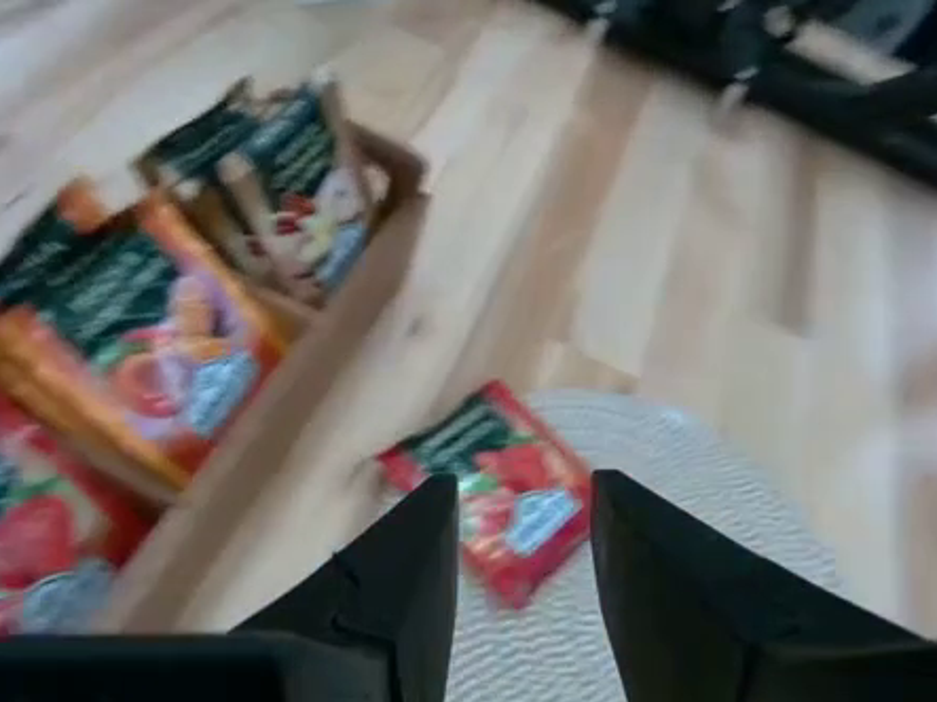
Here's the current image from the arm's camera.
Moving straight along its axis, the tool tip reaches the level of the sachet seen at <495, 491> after 128 mm.
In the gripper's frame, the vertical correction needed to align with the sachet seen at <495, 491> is 67 mm down.
